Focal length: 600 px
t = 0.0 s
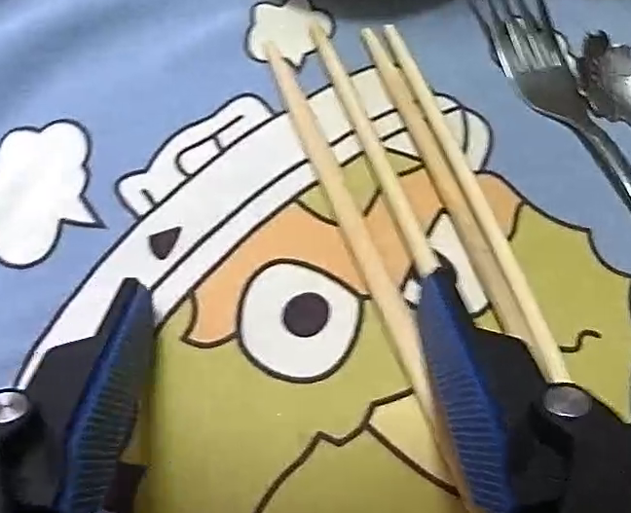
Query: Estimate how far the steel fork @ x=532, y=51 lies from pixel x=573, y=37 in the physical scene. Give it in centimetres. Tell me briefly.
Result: It comes to 2.0 cm.
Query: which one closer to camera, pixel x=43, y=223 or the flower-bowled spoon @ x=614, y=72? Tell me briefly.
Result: Looks like pixel x=43, y=223.
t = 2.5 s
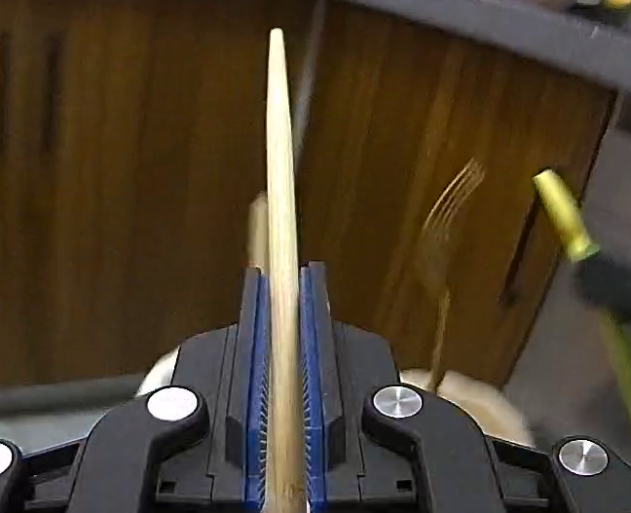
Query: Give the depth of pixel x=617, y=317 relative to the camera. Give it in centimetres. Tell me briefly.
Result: Somewhere near 18.6 cm.
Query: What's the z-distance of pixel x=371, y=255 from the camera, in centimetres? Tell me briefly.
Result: Approximately 78.4 cm.
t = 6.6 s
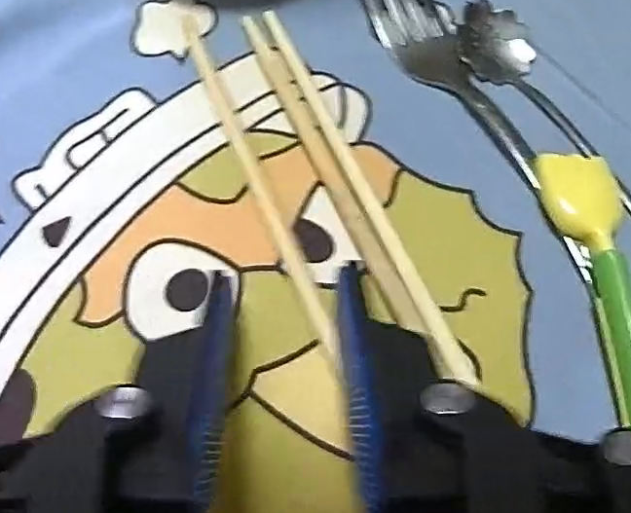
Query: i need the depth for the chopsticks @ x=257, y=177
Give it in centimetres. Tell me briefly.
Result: Approximately 15.2 cm.
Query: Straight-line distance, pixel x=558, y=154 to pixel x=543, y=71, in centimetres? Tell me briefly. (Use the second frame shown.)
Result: Estimated: 8.1 cm.
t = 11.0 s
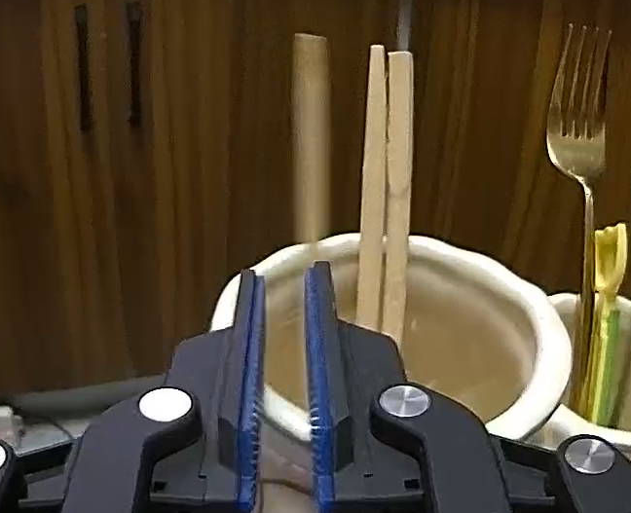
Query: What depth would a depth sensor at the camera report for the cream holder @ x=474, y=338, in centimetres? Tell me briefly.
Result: It's roughly 16.3 cm from the lens.
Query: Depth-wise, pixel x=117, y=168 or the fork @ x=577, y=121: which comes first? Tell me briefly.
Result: That's the fork @ x=577, y=121.
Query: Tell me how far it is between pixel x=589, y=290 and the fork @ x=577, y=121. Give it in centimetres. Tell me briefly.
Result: roughly 7.0 cm
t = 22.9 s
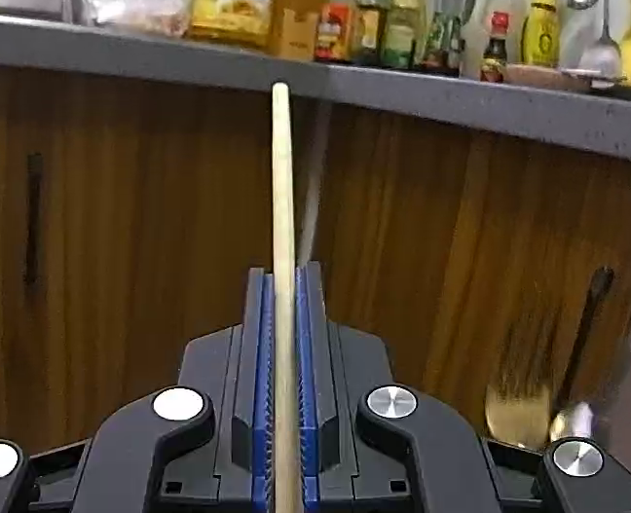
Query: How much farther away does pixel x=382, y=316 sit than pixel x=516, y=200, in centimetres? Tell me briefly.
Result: Something like 17.3 cm.
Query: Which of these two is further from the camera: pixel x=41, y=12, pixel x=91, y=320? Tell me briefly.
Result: I'd go with pixel x=41, y=12.
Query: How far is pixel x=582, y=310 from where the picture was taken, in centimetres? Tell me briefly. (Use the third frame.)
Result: Estimated at 13.7 cm.
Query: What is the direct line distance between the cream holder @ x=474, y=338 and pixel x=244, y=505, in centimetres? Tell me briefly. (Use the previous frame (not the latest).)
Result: They're about 10.5 cm apart.
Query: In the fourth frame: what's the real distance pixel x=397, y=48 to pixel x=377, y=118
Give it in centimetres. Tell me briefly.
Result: It comes to 69.9 cm.
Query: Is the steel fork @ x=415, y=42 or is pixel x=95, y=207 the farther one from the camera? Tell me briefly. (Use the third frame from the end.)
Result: It's the steel fork @ x=415, y=42.
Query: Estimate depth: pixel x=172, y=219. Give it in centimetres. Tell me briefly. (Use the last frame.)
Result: That's 72.0 cm.
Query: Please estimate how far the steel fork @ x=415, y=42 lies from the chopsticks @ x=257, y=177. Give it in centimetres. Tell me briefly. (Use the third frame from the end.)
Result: Best guess: 7.0 cm.
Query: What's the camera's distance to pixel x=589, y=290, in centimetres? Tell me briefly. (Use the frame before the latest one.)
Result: About 20.3 cm from the camera.
